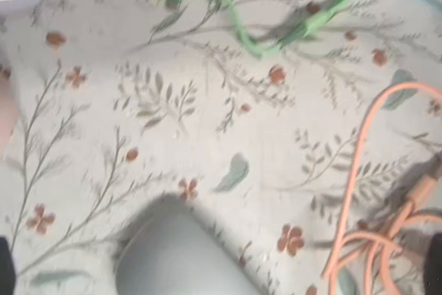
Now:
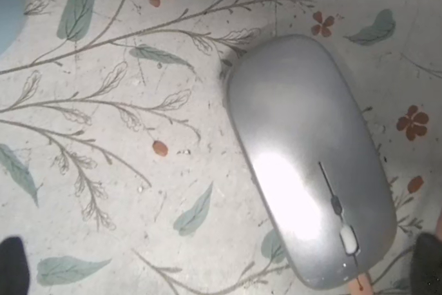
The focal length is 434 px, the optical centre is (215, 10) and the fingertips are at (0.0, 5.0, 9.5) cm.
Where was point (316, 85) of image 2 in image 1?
[190, 251]
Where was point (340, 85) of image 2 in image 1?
[211, 243]
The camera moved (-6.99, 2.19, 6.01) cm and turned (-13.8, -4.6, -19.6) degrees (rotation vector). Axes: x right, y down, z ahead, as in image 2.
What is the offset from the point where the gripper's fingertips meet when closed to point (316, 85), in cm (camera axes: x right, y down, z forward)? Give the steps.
In image 1: (190, 251)
Lens distortion: small
With the camera's turn undone = (190, 251) rotated by (13.8, 4.6, 19.6) degrees = (170, 115)
Shift in x = 170 - 316 = -146 px
Pixels from centre = 170 - 215 = -45 px
Depth = (focal length · move right - pixels from centre · move ahead) / shift = (434 · (-6.99) - (-45) · 6.01) / (-146) = (-3033.66 - (-270.45)) / (-146) = -2763.21 / (-146) = 18.9 cm
Right of the camera ≈ 4.4 cm
Down from the camera ≈ 3.1 cm
Offset = (right, down, depth) - fingertips = (4.4, 3.1, 18.9) - (0.0, 5.0, 9.5) = (4.4, -1.9, 9.4) cm
Between the fingers? no
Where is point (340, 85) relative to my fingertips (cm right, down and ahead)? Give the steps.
In image 1: (211, 243)
Lens distortion: small
With the camera's turn undone = (211, 243) rotated by (13.8, 4.6, 19.6) degrees = (190, 115)
Shift in x = 190 - 340 = -150 px
Pixels from centre = 190 - 215 = -25 px
Depth = (focal length · move right - pixels from centre · move ahead) / shift = (434 · (-6.99) - (-25) · 6.01) / (-150) = (-3033.66 - (-150.25)) / (-150) = -2883.41 / (-150) = 19.2 cm
Right of the camera ≈ 5.5 cm
Down from the camera ≈ 3.1 cm
Offset = (right, down, depth) - fingertips = (5.5, 3.1, 19.2) - (0.0, 5.0, 9.5) = (5.5, -1.9, 9.7) cm
Between the fingers? no
